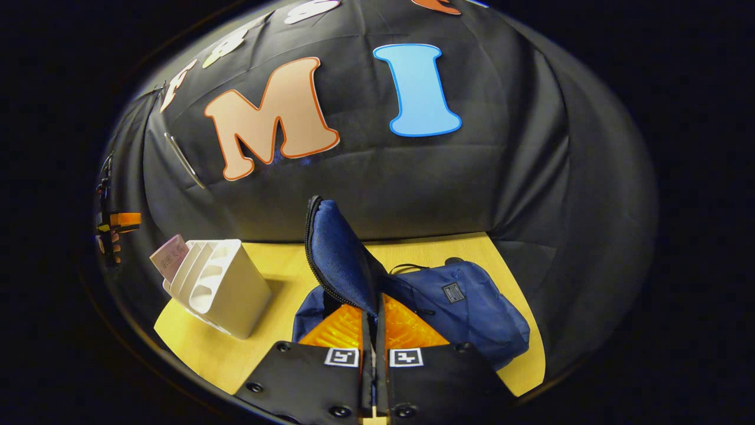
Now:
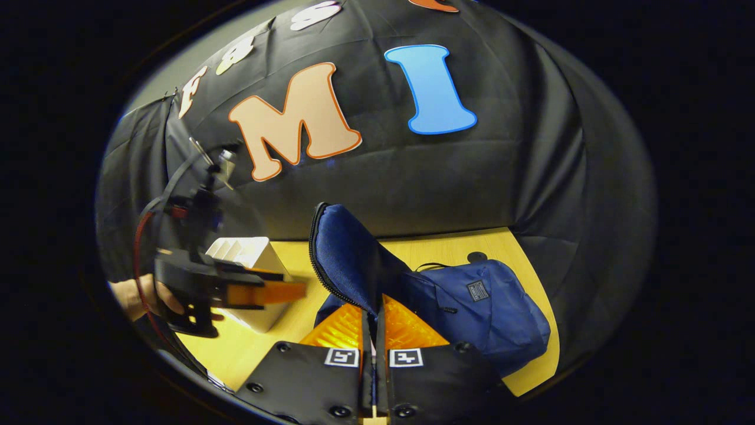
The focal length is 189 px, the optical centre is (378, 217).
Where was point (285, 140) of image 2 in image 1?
[259, 138]
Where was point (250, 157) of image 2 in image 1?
[222, 155]
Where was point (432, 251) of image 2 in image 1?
[409, 254]
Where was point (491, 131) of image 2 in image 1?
[476, 136]
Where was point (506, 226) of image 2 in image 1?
[483, 231]
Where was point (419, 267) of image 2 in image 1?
[393, 269]
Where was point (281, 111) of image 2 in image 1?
[257, 106]
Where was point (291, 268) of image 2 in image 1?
[264, 271]
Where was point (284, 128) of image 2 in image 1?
[259, 125]
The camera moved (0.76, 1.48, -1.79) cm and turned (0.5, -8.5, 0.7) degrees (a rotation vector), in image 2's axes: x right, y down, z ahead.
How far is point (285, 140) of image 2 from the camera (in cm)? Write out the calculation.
Same point in image 1: (259, 138)
Lens distortion: too large to triangulate
Depth by eye ~ 42.5 cm
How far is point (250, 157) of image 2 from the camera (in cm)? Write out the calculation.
Same point in image 1: (222, 155)
Lens distortion: too large to triangulate
Depth by eye ~ 47.3 cm
